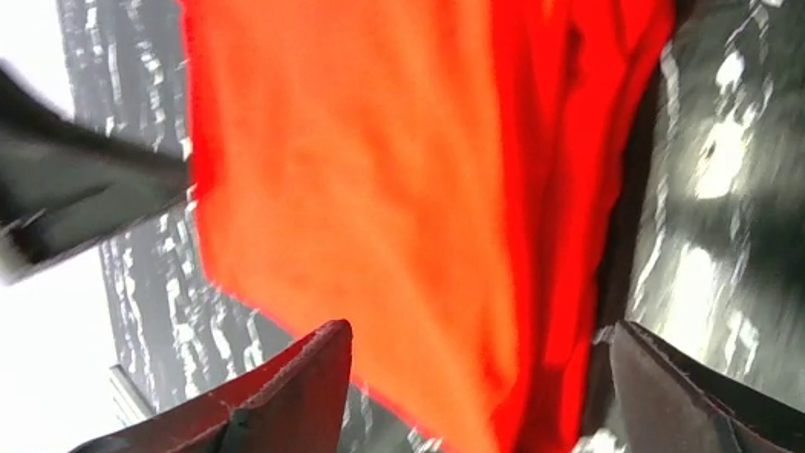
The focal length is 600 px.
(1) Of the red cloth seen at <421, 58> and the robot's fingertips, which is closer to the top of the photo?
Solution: The red cloth seen at <421, 58>.
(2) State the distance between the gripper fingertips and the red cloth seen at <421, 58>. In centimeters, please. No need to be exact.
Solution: Approximately 8 cm.
